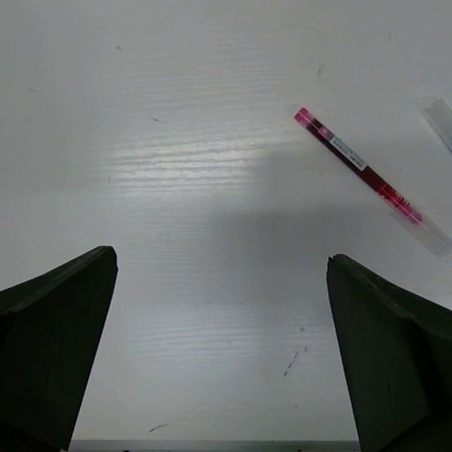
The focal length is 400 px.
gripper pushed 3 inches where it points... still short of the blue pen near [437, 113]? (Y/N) Y
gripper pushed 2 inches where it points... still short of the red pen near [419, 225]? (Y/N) Y
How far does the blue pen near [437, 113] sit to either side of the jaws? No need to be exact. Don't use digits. right by six inches
